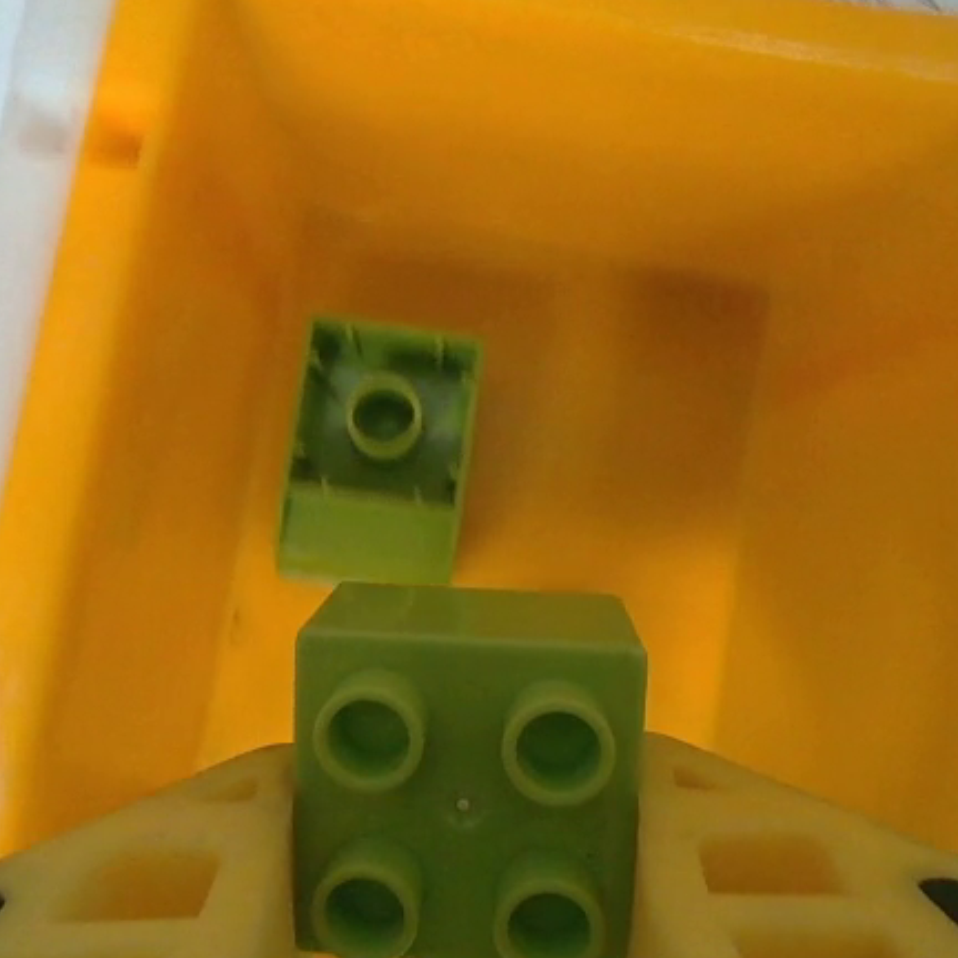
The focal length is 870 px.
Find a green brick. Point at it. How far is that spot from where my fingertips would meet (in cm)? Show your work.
Where the fingertips would meet: pixel (456, 788), depth ≈ 9.3 cm
Green brick: pixel (471, 715), depth ≈ 7.6 cm
Forward = object depth - fingertip depth = 7.6 - 9.3 = -1.7 cm
Right of the fingertips ≈ 0.1 cm
Down from the fingertips ≈ -1.3 cm
Distance = sqrt(forward^2 + right^2 + down^2) = sqrt((-1.7)^2 + 0.1^2 + (-1.3)^2) = 2.1 cm
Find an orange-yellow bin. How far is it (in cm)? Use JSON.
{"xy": [752, 236], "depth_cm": 15.3}
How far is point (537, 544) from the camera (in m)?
0.17
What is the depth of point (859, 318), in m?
0.14
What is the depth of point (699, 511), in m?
0.17
